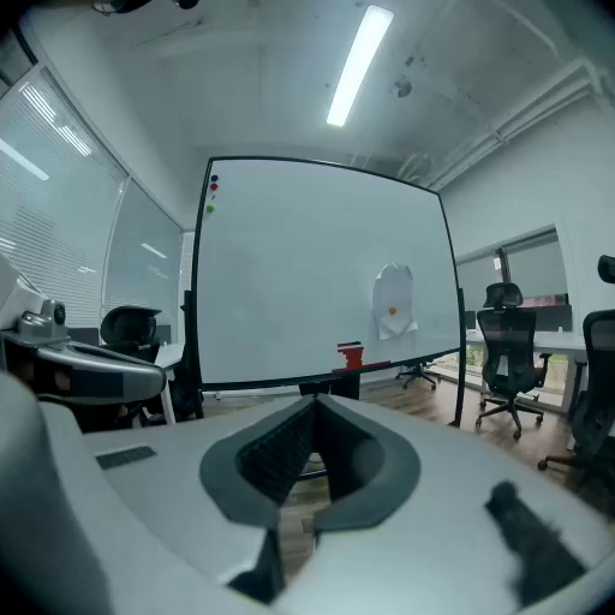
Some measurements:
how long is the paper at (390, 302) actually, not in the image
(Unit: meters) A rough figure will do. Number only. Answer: 0.29
